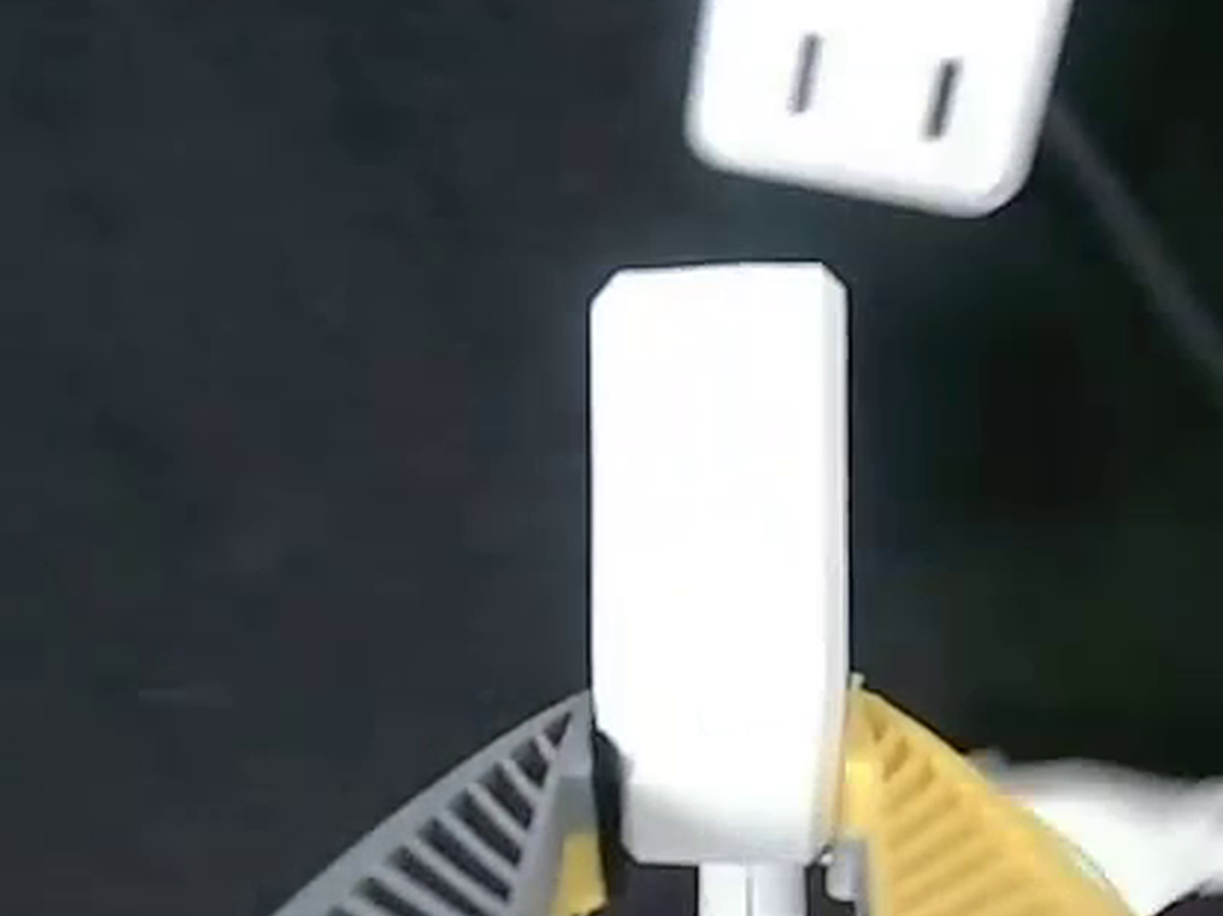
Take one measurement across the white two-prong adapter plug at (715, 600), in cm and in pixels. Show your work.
Actual size ≈ 2.3 cm
Edge pixels: (590, 600), (847, 600)
Apparent size = 847 − 590 = 257 px
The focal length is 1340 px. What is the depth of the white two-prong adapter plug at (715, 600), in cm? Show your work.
Depth = focal length × actual size / apparent size = 1340 × 2.3 / 257 = 12.0 cm
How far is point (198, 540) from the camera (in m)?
0.155
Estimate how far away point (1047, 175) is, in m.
0.138
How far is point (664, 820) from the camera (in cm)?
11.9
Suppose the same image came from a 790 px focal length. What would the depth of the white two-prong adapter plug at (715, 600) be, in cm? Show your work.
Depth = focal length × actual size / apparent size = 790 × 2.3 / 257 = 7.1 cm
